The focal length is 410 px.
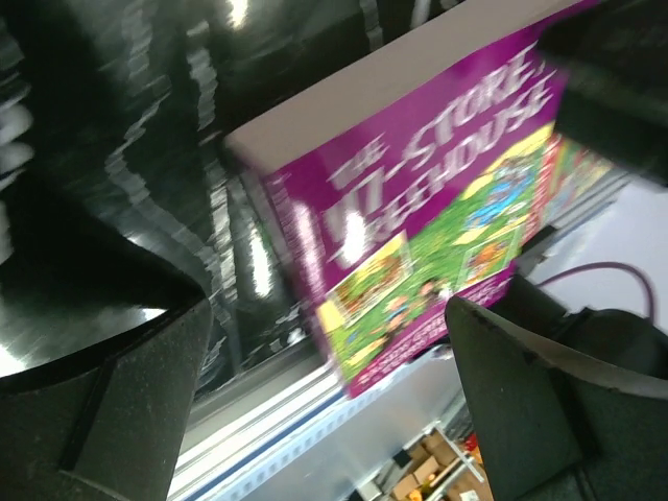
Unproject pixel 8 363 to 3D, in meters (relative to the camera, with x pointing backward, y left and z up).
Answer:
(-0.116, 0.094, -0.031)

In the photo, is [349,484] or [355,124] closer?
[355,124]

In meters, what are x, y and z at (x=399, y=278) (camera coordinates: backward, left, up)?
(-0.187, -0.029, -0.011)

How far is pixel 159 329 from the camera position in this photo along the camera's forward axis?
10.7 centimetres

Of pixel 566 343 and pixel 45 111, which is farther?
pixel 566 343

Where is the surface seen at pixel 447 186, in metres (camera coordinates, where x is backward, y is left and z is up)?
(-0.160, -0.044, 0.027)

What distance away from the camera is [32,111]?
8.3 cm

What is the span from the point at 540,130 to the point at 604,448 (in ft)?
0.49

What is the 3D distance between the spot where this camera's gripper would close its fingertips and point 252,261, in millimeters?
35

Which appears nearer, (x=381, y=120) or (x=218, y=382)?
(x=381, y=120)

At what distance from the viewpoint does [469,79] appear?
0.418ft

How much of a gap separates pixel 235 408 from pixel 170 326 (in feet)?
0.41

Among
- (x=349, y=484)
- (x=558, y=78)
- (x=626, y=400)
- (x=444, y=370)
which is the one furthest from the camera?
(x=349, y=484)

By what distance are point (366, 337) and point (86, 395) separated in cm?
14.8

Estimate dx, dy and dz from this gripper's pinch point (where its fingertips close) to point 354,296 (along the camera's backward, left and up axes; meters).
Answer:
(-0.023, -0.010, 0.001)

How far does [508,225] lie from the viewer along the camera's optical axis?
222mm

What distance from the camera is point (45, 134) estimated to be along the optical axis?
0.285ft

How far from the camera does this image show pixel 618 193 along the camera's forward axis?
1.743ft

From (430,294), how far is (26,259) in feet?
0.59

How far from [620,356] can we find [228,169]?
0.970 feet

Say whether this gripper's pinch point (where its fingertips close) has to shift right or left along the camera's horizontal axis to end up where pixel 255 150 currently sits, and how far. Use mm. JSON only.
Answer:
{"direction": "left", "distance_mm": 20}

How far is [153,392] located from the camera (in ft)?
0.33

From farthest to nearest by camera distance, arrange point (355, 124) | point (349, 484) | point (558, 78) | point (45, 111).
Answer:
point (349, 484)
point (558, 78)
point (355, 124)
point (45, 111)

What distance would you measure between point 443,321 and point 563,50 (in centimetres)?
17.8

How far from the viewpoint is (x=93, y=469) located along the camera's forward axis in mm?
76

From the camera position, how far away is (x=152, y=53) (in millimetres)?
90

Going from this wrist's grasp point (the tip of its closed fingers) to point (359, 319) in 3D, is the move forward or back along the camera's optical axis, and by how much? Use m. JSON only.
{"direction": "forward", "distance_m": 0.040}
